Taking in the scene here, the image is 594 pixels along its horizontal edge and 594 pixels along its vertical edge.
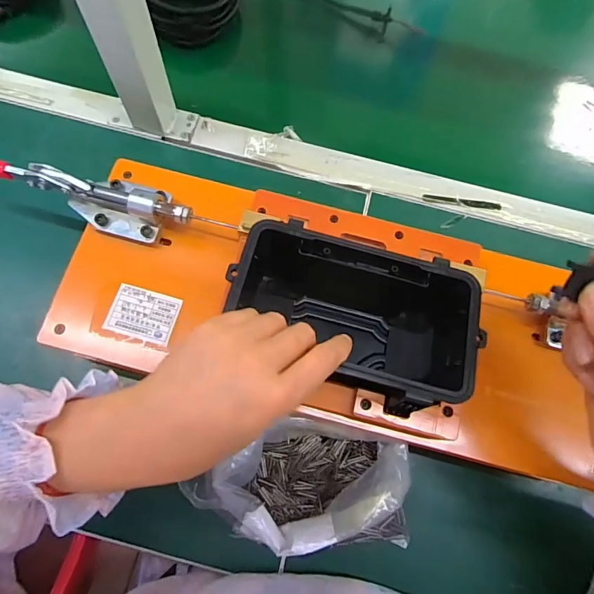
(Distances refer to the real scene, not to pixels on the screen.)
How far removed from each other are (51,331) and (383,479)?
299 mm

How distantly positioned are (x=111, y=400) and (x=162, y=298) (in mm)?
127

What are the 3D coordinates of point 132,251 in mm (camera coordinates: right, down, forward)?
(-142, -40, 355)

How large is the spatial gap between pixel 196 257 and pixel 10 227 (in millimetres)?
246

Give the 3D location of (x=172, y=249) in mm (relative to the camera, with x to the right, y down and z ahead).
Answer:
(-109, -41, 360)

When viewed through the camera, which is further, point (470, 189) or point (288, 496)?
point (470, 189)

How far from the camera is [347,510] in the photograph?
342mm

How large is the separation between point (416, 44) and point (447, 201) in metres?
1.357

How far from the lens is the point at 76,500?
0.771 feet

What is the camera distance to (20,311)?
425mm

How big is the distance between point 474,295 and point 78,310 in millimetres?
311

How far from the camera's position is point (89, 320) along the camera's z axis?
33.8 centimetres

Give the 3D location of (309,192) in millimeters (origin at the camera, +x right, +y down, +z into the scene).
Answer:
(15, -120, 471)

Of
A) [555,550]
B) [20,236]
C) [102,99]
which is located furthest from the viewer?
[102,99]

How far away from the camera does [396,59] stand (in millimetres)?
1609

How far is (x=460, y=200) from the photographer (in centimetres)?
47.2

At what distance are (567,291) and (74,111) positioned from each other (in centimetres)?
52.9

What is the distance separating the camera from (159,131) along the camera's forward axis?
0.473m

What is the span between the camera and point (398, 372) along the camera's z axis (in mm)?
349

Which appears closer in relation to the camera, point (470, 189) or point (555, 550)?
point (555, 550)

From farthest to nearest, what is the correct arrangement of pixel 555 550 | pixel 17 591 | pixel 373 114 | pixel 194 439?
pixel 373 114 > pixel 555 550 > pixel 17 591 > pixel 194 439

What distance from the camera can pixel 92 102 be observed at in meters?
0.494

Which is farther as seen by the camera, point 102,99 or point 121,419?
point 102,99
